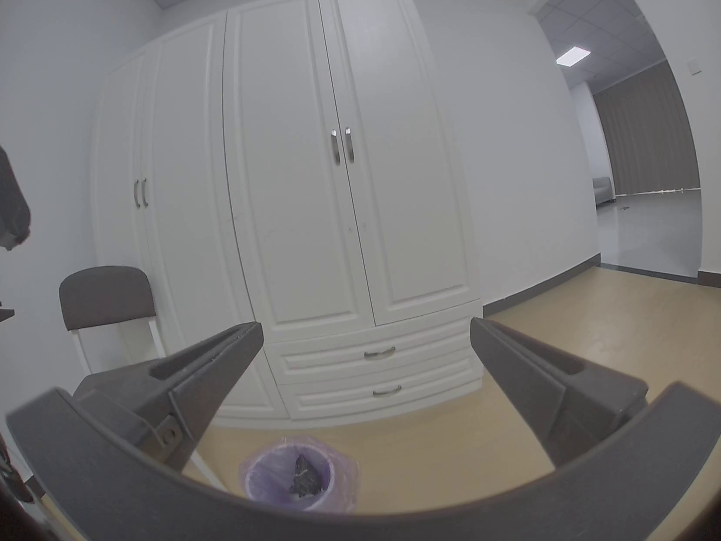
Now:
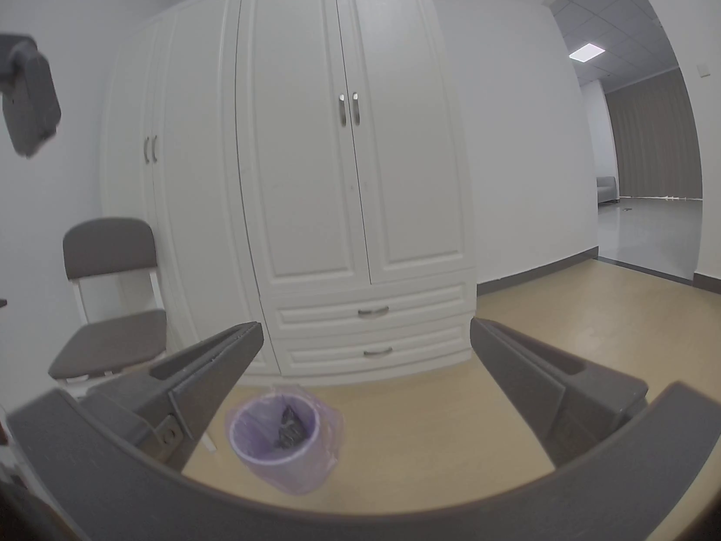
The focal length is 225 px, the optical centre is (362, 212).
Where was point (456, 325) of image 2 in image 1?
[464, 358]
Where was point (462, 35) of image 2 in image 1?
[450, 53]
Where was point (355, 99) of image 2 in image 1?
[348, 134]
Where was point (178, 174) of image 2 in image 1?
[169, 219]
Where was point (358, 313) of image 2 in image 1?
[365, 355]
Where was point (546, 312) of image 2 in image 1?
[554, 329]
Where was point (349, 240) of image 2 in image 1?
[351, 283]
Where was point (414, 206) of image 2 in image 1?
[416, 243]
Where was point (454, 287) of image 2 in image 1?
[460, 321]
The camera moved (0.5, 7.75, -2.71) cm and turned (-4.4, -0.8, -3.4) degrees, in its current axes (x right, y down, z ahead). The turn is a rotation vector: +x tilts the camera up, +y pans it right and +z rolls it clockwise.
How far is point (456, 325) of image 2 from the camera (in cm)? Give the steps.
Match in image 1: (464, 358)
Lens distortion: too large to triangulate
Depth by eye: about 78.6 cm
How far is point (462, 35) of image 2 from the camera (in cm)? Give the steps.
Match in image 1: (450, 53)
Lens distortion: too large to triangulate
Depth by eye: about 123.0 cm
